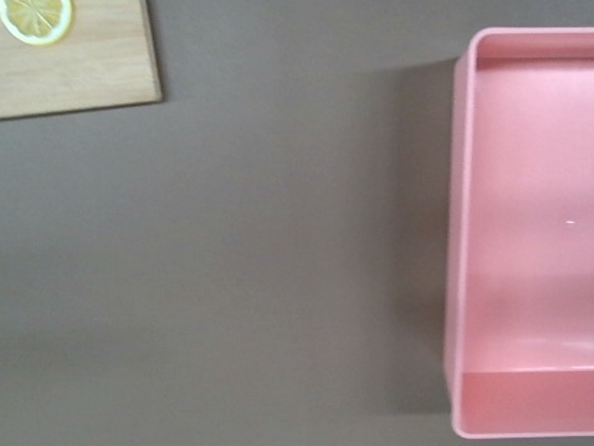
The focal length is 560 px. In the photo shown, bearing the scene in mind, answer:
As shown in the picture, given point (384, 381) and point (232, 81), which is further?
point (384, 381)

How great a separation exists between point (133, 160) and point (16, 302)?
0.613 ft

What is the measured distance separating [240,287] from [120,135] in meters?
0.174

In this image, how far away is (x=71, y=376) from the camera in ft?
1.868

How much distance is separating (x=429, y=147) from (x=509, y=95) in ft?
0.269

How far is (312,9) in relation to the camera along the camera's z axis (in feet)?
1.578

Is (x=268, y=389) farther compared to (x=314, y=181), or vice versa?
(x=268, y=389)

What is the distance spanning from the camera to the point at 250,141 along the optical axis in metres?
0.508

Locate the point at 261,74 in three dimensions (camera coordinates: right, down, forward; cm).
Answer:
(-3.0, -12.8, 49.5)

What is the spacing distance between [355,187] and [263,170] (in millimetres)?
85

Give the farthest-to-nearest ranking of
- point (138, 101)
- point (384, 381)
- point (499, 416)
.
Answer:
point (384, 381) > point (138, 101) > point (499, 416)

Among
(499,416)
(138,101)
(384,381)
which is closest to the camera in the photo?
(499,416)

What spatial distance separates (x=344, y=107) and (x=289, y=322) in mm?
209

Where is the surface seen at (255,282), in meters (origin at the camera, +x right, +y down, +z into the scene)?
(-0.039, 0.057, 0.534)

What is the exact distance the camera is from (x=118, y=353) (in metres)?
0.560

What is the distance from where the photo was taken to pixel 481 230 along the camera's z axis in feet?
1.657

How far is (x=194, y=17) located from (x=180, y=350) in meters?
0.307

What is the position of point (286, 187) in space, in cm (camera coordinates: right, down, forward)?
(-0.8, -3.1, 51.3)

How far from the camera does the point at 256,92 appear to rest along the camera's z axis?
0.499 metres

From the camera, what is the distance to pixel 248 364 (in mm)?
552

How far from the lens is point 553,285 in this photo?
50.9 cm

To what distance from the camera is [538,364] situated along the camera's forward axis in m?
0.526
